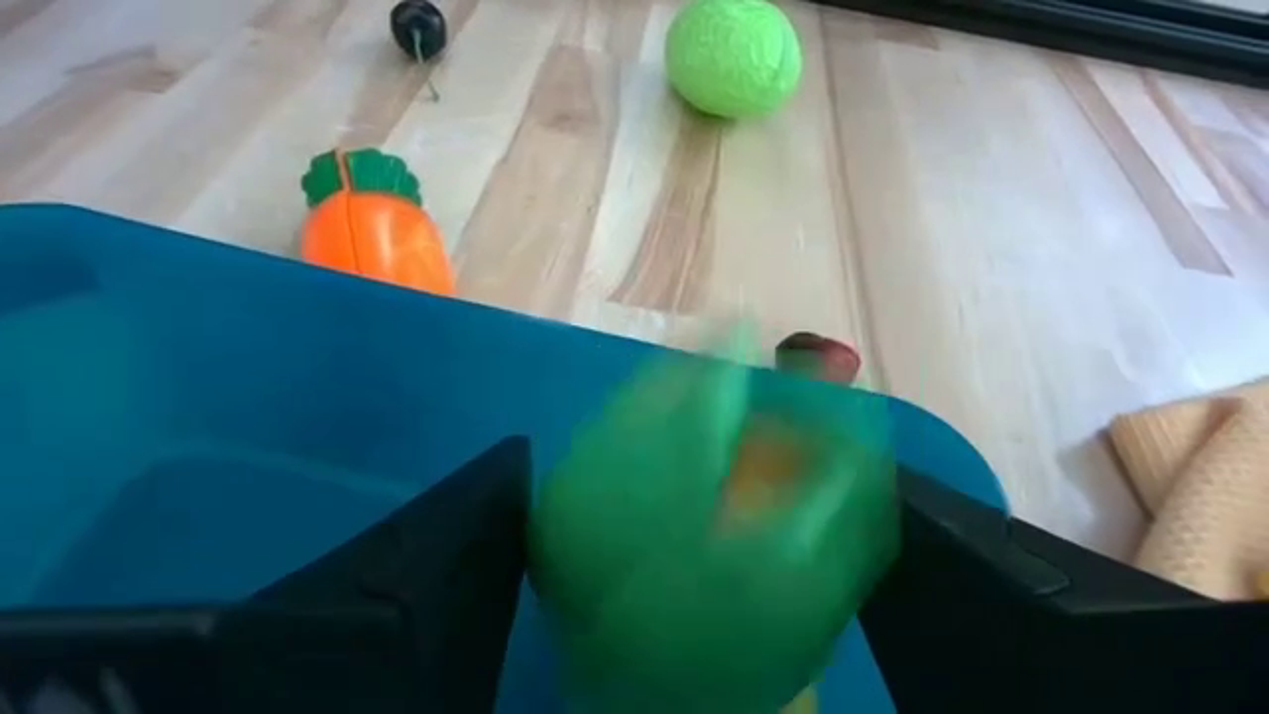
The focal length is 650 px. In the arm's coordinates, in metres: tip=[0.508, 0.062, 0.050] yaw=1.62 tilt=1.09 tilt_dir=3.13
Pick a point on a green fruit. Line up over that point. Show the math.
Green fruit: pixel (708, 520)
Spot straight below the gripper: (648, 595)
Offset right in the image ≈ -0.005 m (measured parallel to the ground, though from here the point appears right of the landing spot)
Offset up in the image ≈ -0.024 m (measured parallel to the ground, though from here the point appears above the landing spot)
Image right, in the arm's axes = (cos(yaw), sin(yaw)) = (cos(1.62), sin(1.62)) = (-0.049, 0.999)
Image up, in the arm's axes = (-sin(yaw), cos(yaw)) = (-0.999, -0.049)
Move = offset right × image right + offset up × image up = -0.005 × (-0.049, 0.999) + (-0.024) × (-0.999, -0.049) = (0.024, -0.004) m
Goal = tip + move = (0.508, 0.062) + (0.024, -0.004) = (0.532, 0.058) m
Distance to move = √(0.024² + (-0.004)²) = 0.024 m
Already lined up (within 0.02 m)? 0.024 ≥ 0.02, so no
